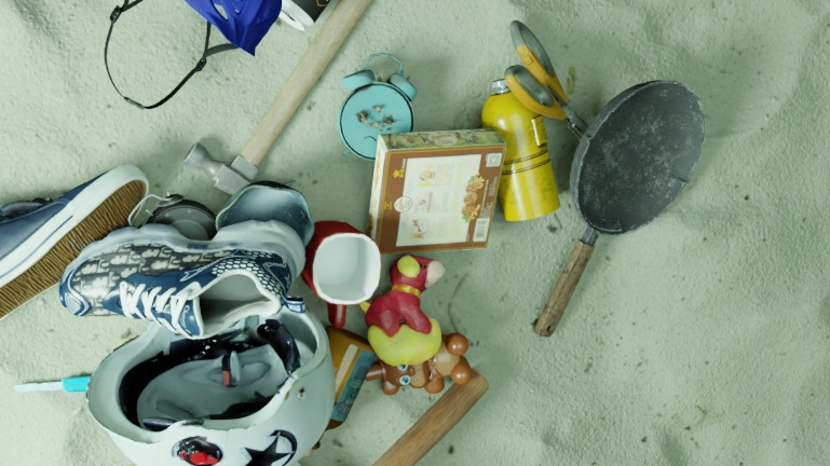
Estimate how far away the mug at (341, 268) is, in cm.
114.9
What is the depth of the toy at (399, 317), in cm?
117.5
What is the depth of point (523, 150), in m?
1.145
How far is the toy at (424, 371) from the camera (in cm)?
121.0
